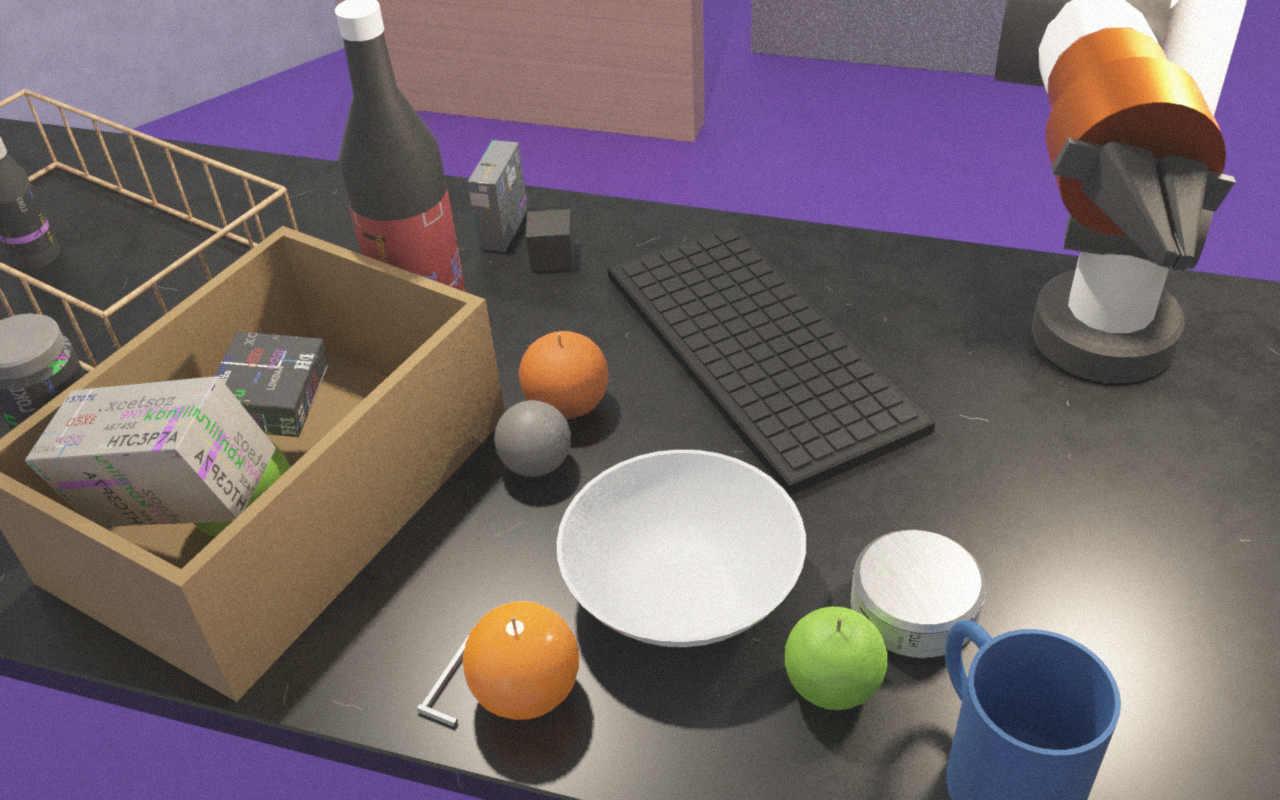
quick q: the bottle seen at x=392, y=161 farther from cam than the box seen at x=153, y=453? yes
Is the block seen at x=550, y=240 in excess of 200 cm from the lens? no
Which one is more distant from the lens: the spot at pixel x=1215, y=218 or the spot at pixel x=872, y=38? the spot at pixel x=872, y=38
